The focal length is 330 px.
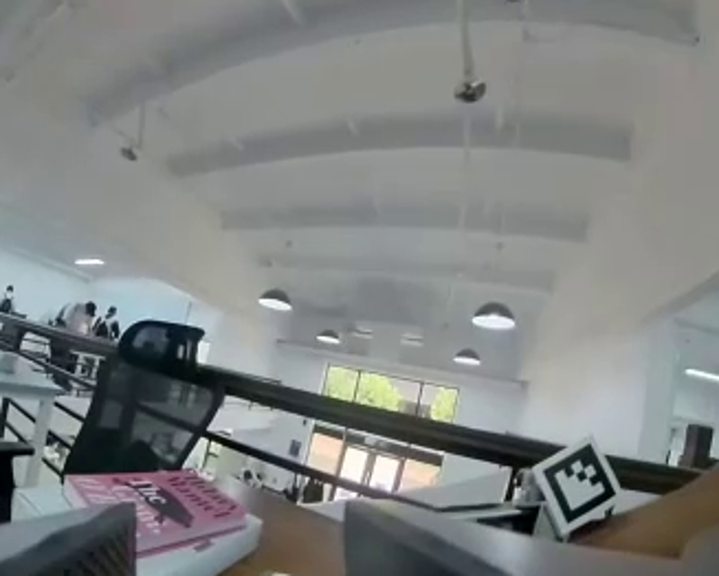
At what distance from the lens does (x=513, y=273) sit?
5.510m

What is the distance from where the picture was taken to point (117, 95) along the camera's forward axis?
9.038 feet

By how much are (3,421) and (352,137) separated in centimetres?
415.2

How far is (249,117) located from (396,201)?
7.132 ft

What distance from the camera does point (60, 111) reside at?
256.0 cm

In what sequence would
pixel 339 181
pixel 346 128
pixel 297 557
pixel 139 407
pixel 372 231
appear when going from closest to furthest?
1. pixel 297 557
2. pixel 139 407
3. pixel 346 128
4. pixel 339 181
5. pixel 372 231

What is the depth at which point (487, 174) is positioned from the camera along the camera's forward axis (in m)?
3.895

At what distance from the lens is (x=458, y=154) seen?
367.9 centimetres

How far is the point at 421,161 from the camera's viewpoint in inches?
152.59

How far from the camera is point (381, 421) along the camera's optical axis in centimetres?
88.9

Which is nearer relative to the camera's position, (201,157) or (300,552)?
(300,552)

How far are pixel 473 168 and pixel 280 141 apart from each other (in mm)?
2199

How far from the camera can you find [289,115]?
11.197 ft

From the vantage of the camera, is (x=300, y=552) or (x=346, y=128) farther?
(x=346, y=128)

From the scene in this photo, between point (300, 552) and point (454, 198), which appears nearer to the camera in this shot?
point (300, 552)

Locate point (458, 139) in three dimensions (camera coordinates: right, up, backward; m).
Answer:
(1.038, 1.482, -3.431)

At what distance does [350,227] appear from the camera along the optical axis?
16.535 ft

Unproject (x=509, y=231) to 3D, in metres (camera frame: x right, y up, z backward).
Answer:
(1.971, 0.750, -4.547)

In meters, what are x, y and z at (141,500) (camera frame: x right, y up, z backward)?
(-0.270, -0.280, -0.311)

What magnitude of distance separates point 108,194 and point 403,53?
11.727 feet

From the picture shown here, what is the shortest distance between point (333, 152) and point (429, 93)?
3.880 feet

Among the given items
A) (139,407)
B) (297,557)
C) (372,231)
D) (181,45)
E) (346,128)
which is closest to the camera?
(297,557)

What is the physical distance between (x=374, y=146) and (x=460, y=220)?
1508 mm
